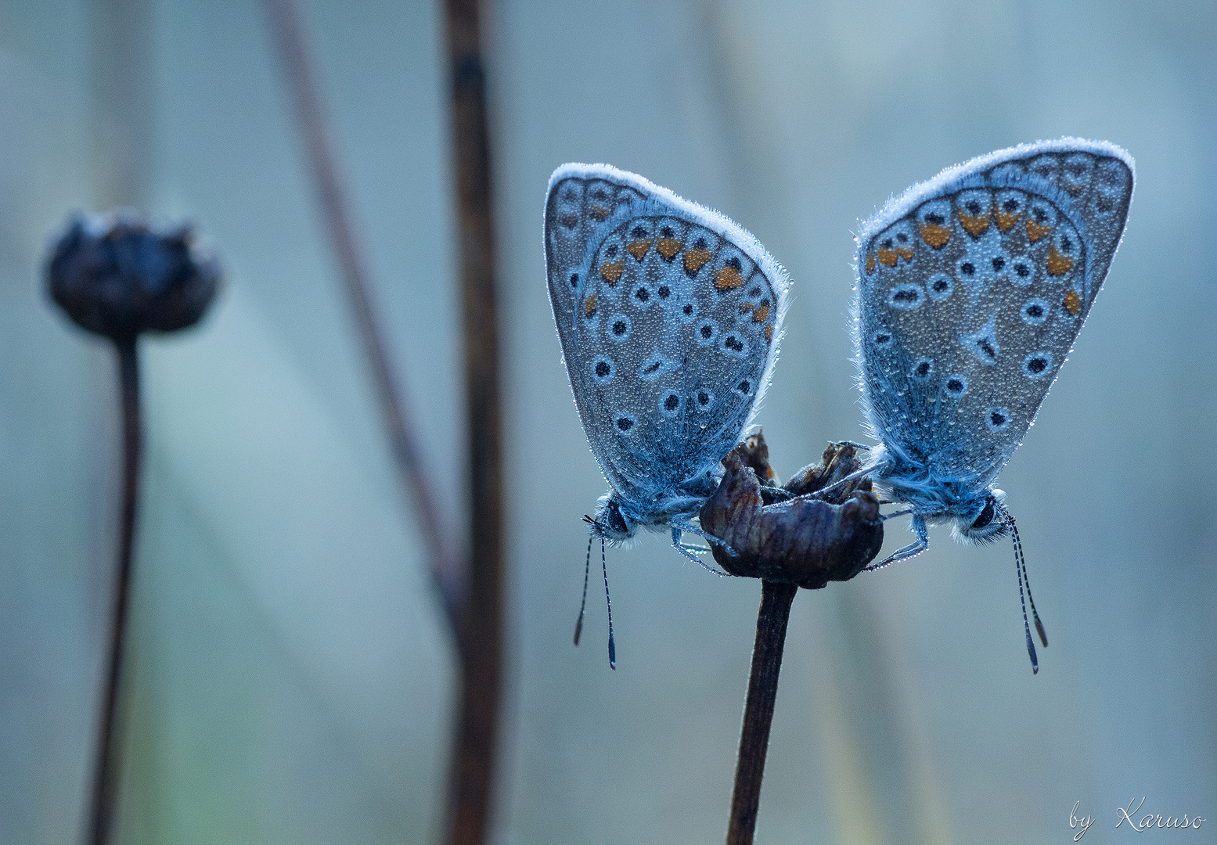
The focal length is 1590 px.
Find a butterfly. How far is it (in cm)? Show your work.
Pixel: (980, 324)
Endpoints: (896, 561), (1042, 142)
Apparent size = sqrt((1042 - 896)**2 + (561 - 142)**2) = 444 px
Actual size ~ 2.2 cm
Distance from the camera = focal length * actual size / apparent size = 1590 * 2.2 / 444 = 7.9 cm
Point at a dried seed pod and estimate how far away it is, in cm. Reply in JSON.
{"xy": [795, 519], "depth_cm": 6.3}
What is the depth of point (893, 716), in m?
0.093
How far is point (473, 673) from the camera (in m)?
0.063
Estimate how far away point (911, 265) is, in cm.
7.8
